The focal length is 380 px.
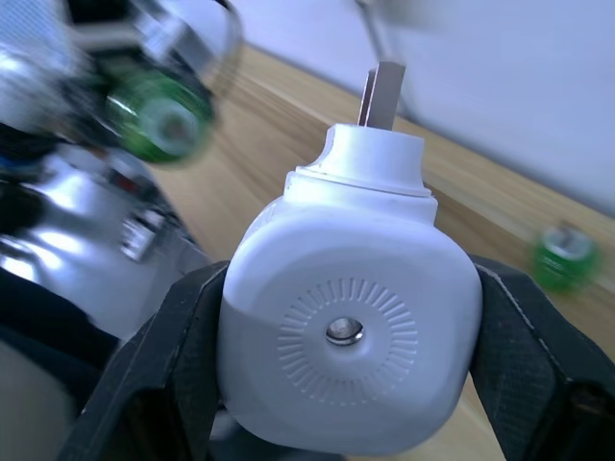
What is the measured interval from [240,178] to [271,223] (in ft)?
1.473

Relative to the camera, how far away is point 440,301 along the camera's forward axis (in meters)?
0.076

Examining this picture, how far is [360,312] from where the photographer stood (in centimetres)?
7.8

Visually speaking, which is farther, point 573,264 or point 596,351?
point 573,264

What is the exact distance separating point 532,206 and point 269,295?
33.3 cm

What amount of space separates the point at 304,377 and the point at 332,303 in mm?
18

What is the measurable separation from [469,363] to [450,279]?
0.022 metres

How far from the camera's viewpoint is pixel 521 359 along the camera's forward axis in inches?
2.58

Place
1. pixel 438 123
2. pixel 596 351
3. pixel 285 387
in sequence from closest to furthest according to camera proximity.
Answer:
pixel 596 351, pixel 285 387, pixel 438 123

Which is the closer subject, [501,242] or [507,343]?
[507,343]

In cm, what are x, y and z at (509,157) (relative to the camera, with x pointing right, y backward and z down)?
(19.5, -35.9, -7.0)

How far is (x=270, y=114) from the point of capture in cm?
54.4

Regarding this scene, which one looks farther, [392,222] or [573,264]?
[573,264]

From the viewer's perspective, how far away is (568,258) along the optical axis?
0.884 feet

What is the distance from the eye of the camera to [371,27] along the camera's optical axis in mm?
369

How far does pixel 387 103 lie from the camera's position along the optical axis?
0.086 m

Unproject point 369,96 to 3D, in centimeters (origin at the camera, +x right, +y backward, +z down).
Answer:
(1.6, -9.4, -3.4)

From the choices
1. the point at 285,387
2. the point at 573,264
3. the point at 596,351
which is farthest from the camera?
the point at 573,264

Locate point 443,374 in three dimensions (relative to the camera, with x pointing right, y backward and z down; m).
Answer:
(0.029, -0.079, 0.030)

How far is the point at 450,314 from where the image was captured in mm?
77

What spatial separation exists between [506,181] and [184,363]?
1.192 ft

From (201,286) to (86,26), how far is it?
19.9 cm

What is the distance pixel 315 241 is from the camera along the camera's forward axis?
73 mm
